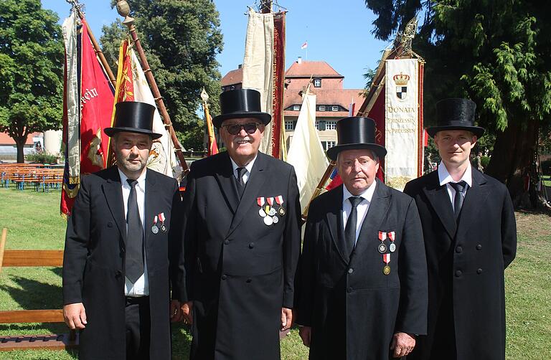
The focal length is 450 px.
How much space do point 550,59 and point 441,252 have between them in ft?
46.6

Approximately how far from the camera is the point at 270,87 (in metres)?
5.08

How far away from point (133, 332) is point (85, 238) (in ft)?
2.47

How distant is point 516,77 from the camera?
1349 cm

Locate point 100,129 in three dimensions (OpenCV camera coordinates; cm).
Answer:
(-203, -58, 515)

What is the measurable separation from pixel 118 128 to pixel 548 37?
14715 mm

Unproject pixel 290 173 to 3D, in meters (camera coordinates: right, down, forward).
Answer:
(0.11, -0.05, 3.26)

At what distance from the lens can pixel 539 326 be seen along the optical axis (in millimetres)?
5832

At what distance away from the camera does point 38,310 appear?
14.9 ft

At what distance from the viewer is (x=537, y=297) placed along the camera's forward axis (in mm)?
6992

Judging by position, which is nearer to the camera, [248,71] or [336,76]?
[248,71]

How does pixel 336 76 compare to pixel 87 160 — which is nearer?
pixel 87 160

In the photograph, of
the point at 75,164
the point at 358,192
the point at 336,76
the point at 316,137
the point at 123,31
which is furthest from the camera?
the point at 336,76

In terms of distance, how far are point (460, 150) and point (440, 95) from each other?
40.4 feet

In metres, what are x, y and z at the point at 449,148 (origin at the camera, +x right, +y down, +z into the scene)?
(1.26, -0.23, 3.23)

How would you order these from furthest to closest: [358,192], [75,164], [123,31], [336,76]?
[336,76], [123,31], [75,164], [358,192]

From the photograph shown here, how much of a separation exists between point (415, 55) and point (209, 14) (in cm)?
3192

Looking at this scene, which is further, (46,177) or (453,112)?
(46,177)

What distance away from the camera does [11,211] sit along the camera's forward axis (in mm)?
14781

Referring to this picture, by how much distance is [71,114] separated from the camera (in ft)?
16.6

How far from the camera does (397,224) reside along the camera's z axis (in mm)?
2945

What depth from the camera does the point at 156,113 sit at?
493 centimetres

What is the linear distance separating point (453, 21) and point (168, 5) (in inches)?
928
